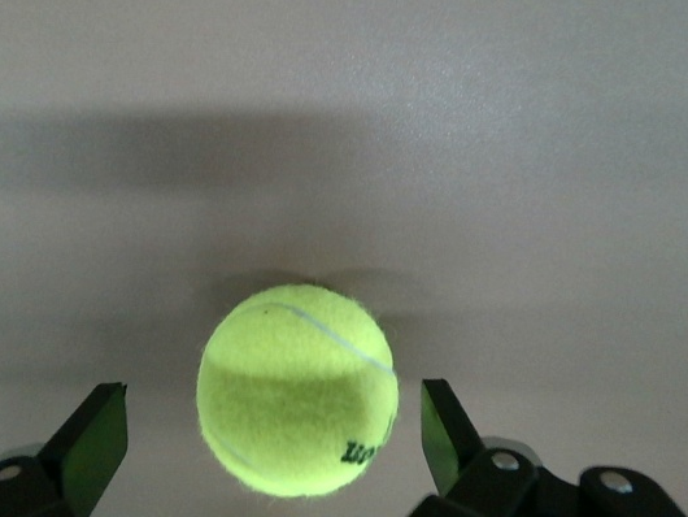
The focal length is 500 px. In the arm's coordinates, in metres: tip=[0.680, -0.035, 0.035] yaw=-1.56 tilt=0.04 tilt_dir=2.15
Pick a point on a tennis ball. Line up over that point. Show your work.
Tennis ball: pixel (299, 390)
Going straight down, the gripper lands at: (273, 390)
Error right in the image ≈ 0.009 m
Error up in the image ≈ 0.007 m
Image right, in the arm's axes = (cos(yaw), sin(yaw)) = (cos(-1.56), sin(-1.56)) = (0.011, -1.000)
Image up, in the arm's axes = (-sin(yaw), cos(yaw)) = (1.000, 0.011)
Move = error right × image right + error up × image up = 0.009 × (0.011, -1.000) + 0.007 × (1.000, 0.011) = (0.007, -0.009) m
New position = tip + move = (0.680, -0.035) + (0.007, -0.009) = (0.687, -0.044) m
Distance to move = √(0.007² + (-0.009)²) = 0.011 m
Lined up already (within 0.02 m)? 0.011 < 0.02, so yes
